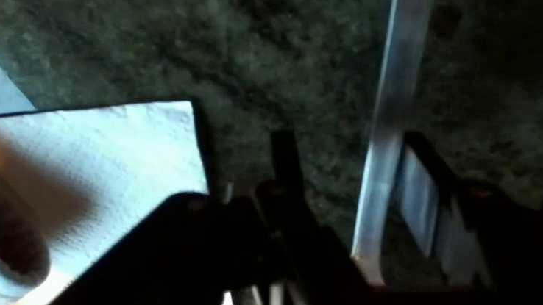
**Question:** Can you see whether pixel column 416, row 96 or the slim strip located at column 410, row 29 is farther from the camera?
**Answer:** Pixel column 416, row 96, it's more distant.

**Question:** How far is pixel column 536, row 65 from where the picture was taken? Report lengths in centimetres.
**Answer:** I'd say 17.6 centimetres.

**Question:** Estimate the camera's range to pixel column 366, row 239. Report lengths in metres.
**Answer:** It's about 0.177 metres away.

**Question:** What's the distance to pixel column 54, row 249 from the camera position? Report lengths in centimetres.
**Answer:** About 21.8 centimetres from the camera.

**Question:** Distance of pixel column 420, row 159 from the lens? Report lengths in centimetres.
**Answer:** Around 15.3 centimetres.

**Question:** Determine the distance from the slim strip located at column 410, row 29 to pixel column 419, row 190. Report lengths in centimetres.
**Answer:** It comes to 4.5 centimetres.

